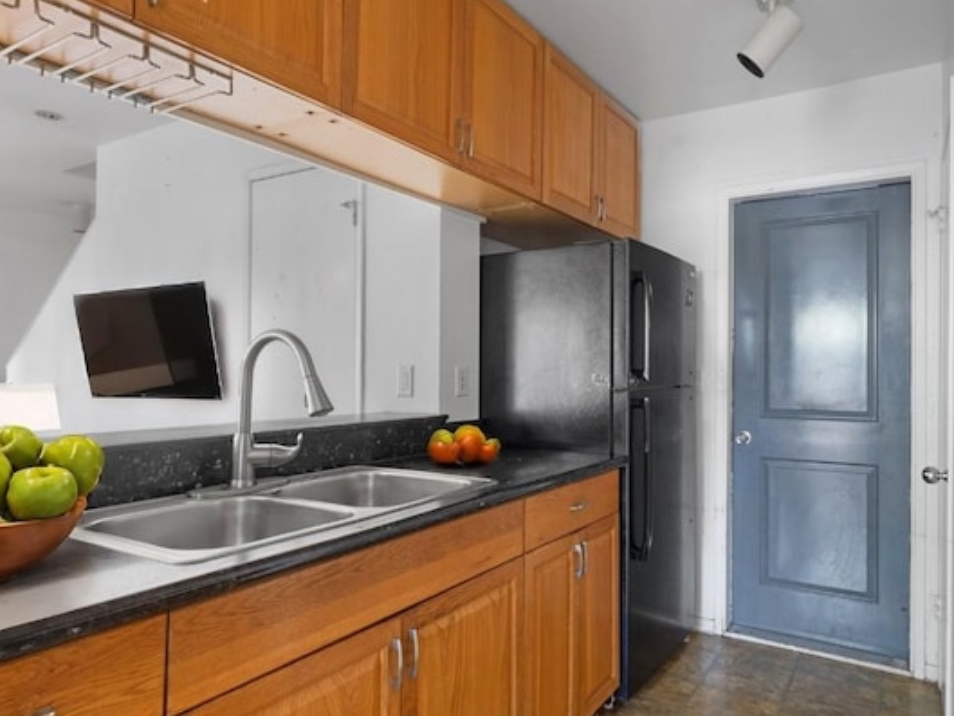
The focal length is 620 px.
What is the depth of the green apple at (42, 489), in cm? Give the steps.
Endpoints: (5, 494), (78, 494)
Actual size: about 9.9 cm
Size in the image = 78 - 5 = 73 px
Depth = focal length * actual size / size in the image = 620 * 9.9 / 73 = 84.1 cm
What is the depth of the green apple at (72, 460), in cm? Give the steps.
Endpoints: (44, 443), (95, 488)
Actual size: about 10.3 cm
Size in the image = sqrt((95 - 44)^2 + (488 - 443)^2) = 68 px
Depth = focal length * actual size / size in the image = 620 * 10.3 / 68 = 93.9 cm
